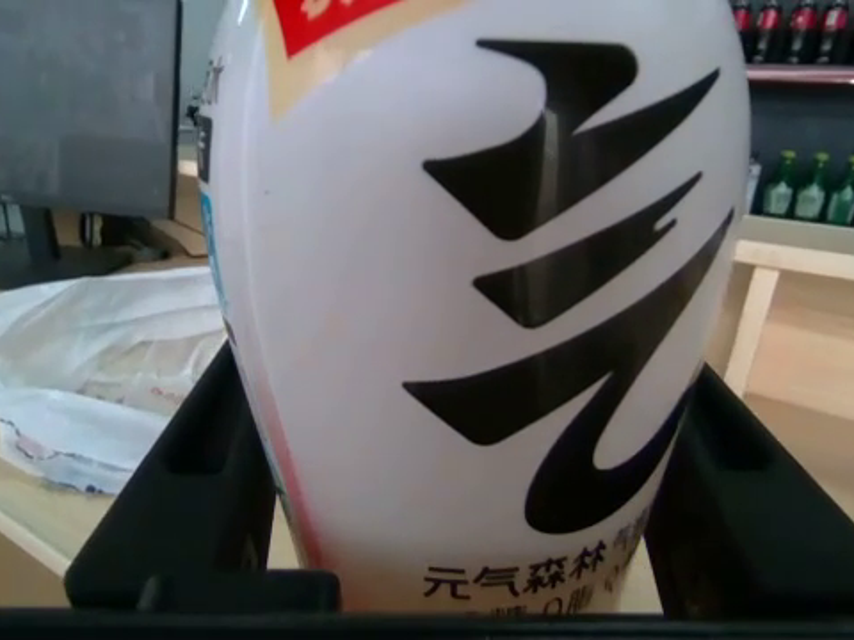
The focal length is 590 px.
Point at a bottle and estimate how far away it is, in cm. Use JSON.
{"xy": [479, 304], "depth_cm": 5.9}
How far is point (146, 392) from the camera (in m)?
0.545
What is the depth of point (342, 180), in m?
0.055
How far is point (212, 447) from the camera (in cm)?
8.8
